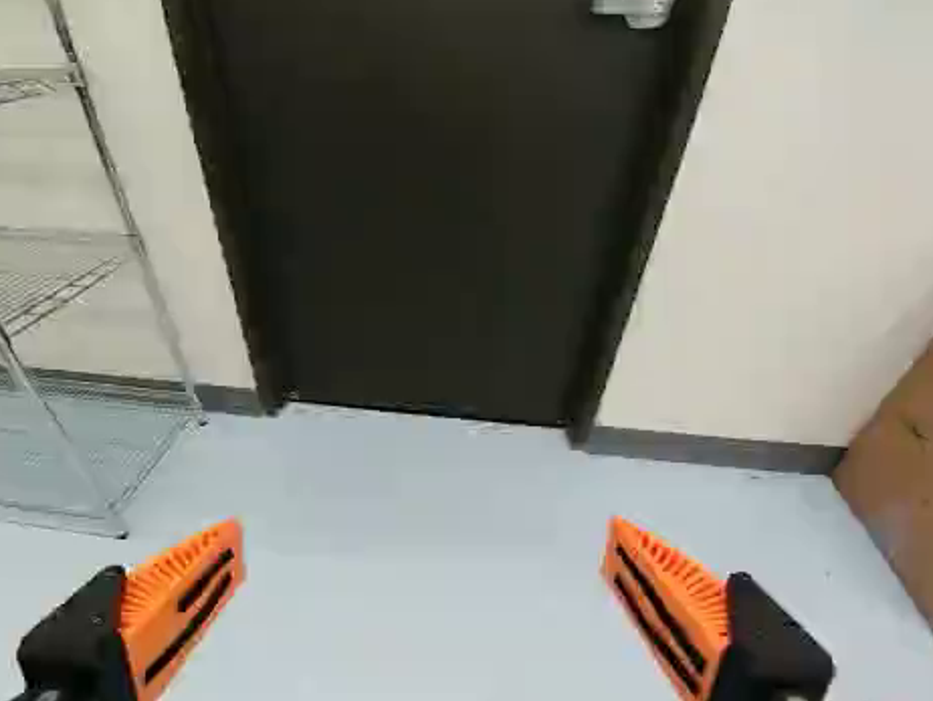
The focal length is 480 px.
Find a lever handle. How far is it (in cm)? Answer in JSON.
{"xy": [637, 1], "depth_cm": 77.3}
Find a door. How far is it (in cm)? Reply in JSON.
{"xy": [439, 178], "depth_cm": 103.5}
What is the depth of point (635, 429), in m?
1.287
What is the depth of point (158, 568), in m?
0.142
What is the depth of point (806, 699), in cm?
10.8
